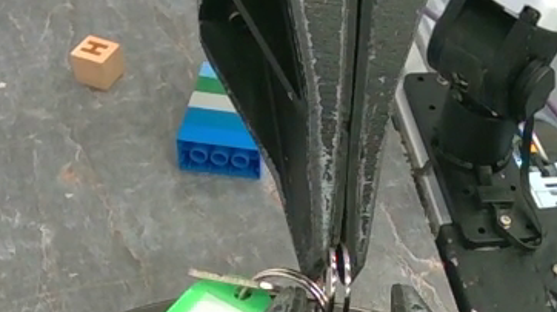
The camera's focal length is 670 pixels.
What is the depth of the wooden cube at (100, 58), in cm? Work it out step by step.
True size ≈ 4.4 cm
Edge pixels: (79, 80), (116, 43)
Size in pixels = √((116 − 79)² + (80 − 43)²) = 52 px
Distance = focal length × true size ÷ size in pixels = 670 × 4.4 ÷ 52 = 56.7 cm
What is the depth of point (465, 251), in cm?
49.8
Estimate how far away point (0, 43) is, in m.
0.587
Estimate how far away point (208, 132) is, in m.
0.503
